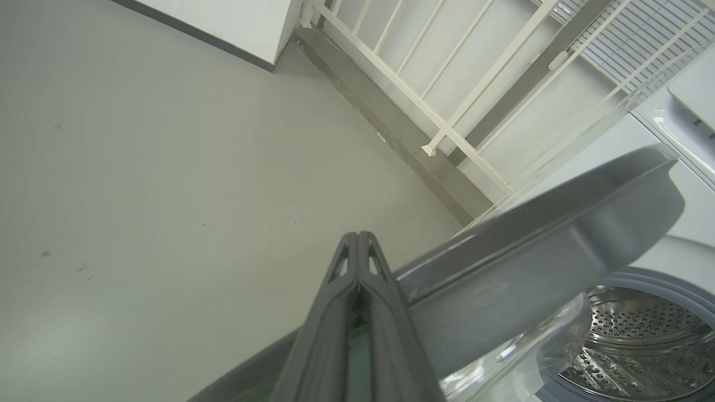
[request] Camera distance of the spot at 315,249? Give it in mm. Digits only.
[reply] 797
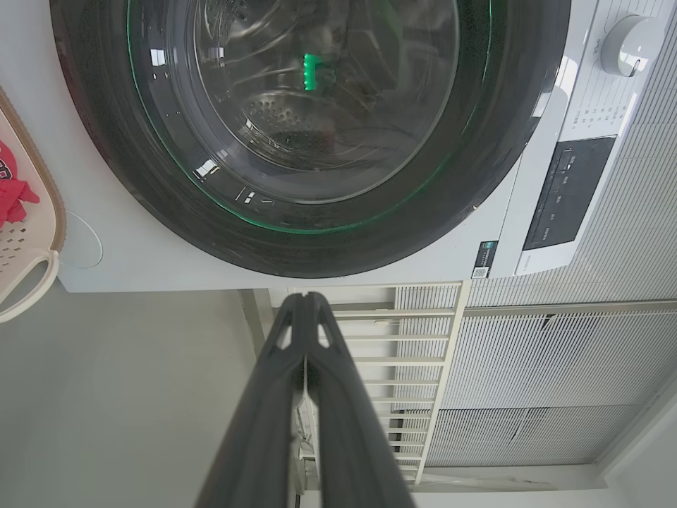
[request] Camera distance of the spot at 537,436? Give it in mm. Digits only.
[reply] 2149
